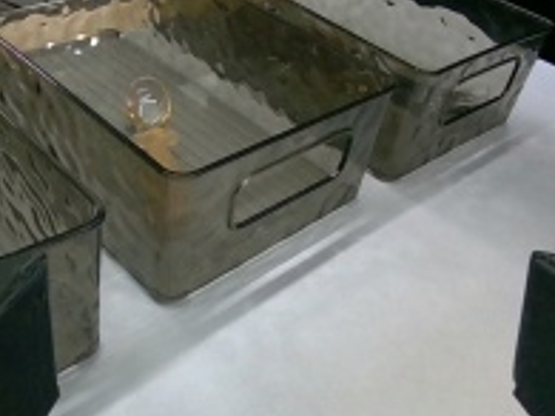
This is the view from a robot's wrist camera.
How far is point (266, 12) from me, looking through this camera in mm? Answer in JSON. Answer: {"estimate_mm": 378}
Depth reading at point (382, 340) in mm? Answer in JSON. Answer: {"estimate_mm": 293}
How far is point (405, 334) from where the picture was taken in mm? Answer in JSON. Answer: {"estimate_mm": 298}
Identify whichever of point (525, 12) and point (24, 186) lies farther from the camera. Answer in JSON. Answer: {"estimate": "point (525, 12)"}
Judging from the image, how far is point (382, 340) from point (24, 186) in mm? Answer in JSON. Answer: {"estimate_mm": 178}
